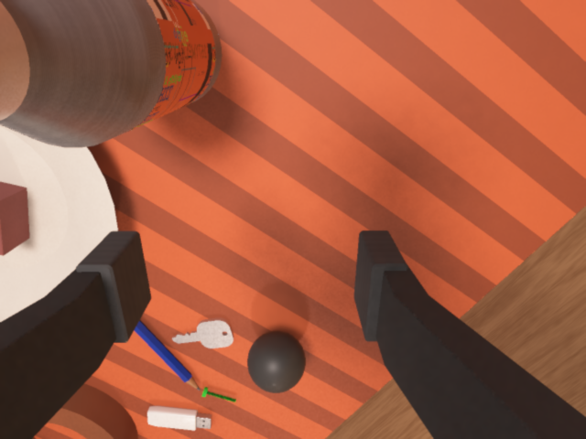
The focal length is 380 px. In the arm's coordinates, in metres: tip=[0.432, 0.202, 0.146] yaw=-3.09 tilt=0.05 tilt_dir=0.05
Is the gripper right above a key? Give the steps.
Key: at (209, 334)
Going straight down, the gripper lands at: (281, 151)
Error right in the image ≈ -0.054 m
Error up in the image ≈ -0.132 m
Image right, in the arm's axes = (cos(yaw), sin(yaw)) = (cos(-3.09), sin(-3.09)) = (-0.999, -0.052)
Image up, in the arm's axes = (-sin(yaw), cos(yaw)) = (0.052, -0.999)
Move = error right × image right + error up × image up = -0.054 × (-0.999, -0.052) + (-0.132) × (0.052, -0.999) = (0.047, 0.135) m
New position = tip + move = (0.432, 0.202) + (0.047, 0.135) = (0.479, 0.337) m
Distance to move = √(0.047² + 0.135²) = 0.143 m
Lined up (within 0.02 m)? 0.143 ≥ 0.02, so no
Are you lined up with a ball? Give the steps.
Ball: at (276, 361)
Going straight down, the gripper lands at: (281, 151)
Error right in the image ≈ -0.003 m
Error up in the image ≈ -0.126 m
Image right, in the arm's axes = (cos(yaw), sin(yaw)) = (cos(-3.09), sin(-3.09)) = (-0.999, -0.052)
Image up, in the arm's axes = (-sin(yaw), cos(yaw)) = (0.052, -0.999)
Move = error right × image right + error up × image up = -0.003 × (-0.999, -0.052) + (-0.126) × (0.052, -0.999) = (-0.004, 0.126) m
New position = tip + move = (0.432, 0.202) + (-0.004, 0.126) = (0.428, 0.328) m
Distance to move = √((-0.004)² + 0.126²) = 0.126 m
Lined up (within 0.02 m)? 0.126 ≥ 0.02, so no
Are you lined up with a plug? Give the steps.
Plug: at (178, 418)
Going straight down, the gripper lands at: (281, 151)
Error right in the image ≈ -0.085 m
Error up in the image ≈ -0.215 m
Image right, in the arm's axes = (cos(yaw), sin(yaw)) = (cos(-3.09), sin(-3.09)) = (-0.999, -0.052)
Image up, in the arm's axes = (-sin(yaw), cos(yaw)) = (0.052, -0.999)
Move = error right × image right + error up × image up = -0.085 × (-0.999, -0.052) + (-0.215) × (0.052, -0.999) = (0.074, 0.219) m
New position = tip + move = (0.432, 0.202) + (0.074, 0.219) = (0.506, 0.421) m
Distance to move = √(0.074² + 0.219²) = 0.231 m
Lined up (within 0.02 m)? 0.231 ≥ 0.02, so no
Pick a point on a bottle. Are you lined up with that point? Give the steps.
Bottle: at (101, 65)
Going straight down, the gripper lands at: (281, 151)
Error right in the image ≈ -0.037 m
Error up in the image ≈ 0.050 m
Image right, in the arm's axes = (cos(yaw), sin(yaw)) = (cos(-3.09), sin(-3.09)) = (-0.999, -0.052)
Image up, in the arm's axes = (-sin(yaw), cos(yaw)) = (0.052, -0.999)
Move = error right × image right + error up × image up = -0.037 × (-0.999, -0.052) + 0.050 × (0.052, -0.999) = (0.040, -0.048) m
New position = tip + move = (0.432, 0.202) + (0.040, -0.048) = (0.472, 0.154) m
Distance to move = √(0.040² + (-0.048)²) = 0.062 m
Lined up (within 0.02 m)? 0.062 ≥ 0.02, so no
